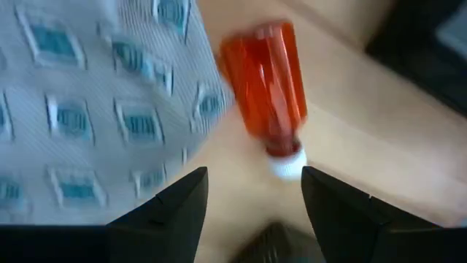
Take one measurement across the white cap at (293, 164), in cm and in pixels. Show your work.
Physical span ≈ 2.6 cm
Opposite edges: (272, 171), (306, 161)
Span in the image = √((306 - 272)² + (171 - 161)²) = 35 px
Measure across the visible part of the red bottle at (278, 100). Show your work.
Physical span ≈ 4.0 cm
Opposite edges: (240, 108), (304, 96)
Span in the image = √((304 - 240)² + (108 - 96)²) = 65 px
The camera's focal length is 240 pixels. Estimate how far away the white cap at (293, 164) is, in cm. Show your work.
Distance from the camera = focal length × physical span / span in the image = 240 × 2.6 / 35 = 17.8 cm
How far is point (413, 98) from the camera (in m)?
0.192
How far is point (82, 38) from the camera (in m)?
0.081
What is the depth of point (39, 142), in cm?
9.0
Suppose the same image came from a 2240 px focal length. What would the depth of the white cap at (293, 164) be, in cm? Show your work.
Distance from the camera = focal length × physical span / span in the image = 2240 × 2.6 / 35 = 166.4 cm
